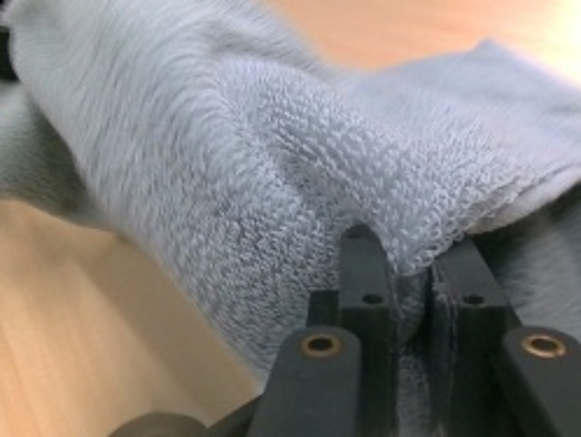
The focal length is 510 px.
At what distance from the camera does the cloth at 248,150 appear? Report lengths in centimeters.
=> 12.7 cm
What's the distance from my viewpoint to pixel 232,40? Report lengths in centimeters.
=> 17.3 cm
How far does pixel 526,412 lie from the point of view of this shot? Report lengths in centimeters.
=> 5.7 cm
